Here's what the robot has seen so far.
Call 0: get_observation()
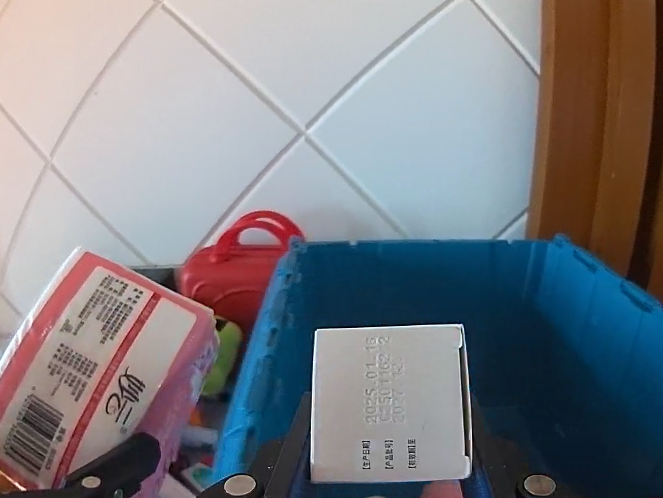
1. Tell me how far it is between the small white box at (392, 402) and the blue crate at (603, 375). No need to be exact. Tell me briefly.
About 44 centimeters apart.
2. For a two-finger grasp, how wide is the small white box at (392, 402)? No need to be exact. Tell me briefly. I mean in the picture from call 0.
3 centimeters
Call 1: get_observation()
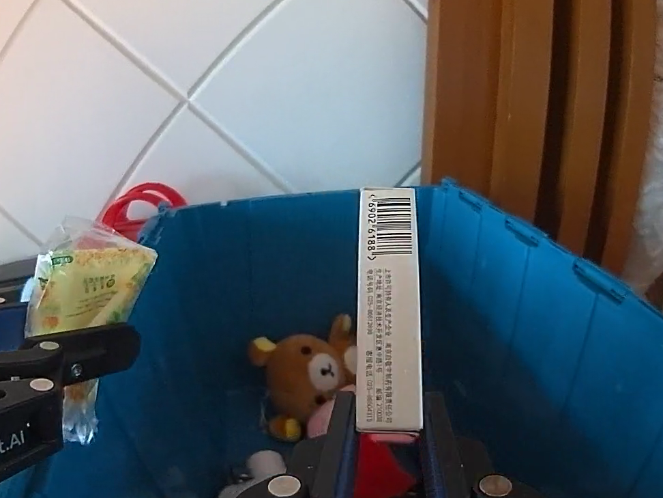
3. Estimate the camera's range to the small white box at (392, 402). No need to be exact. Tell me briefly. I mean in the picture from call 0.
Looks like 9 centimeters.
